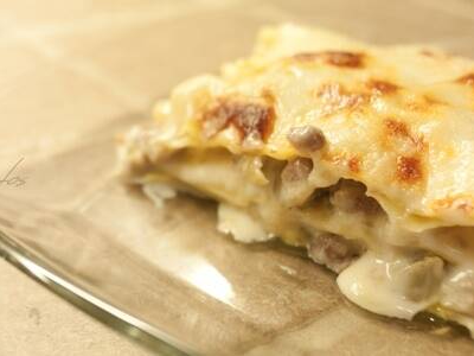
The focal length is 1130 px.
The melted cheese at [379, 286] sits 10 in from the camera.
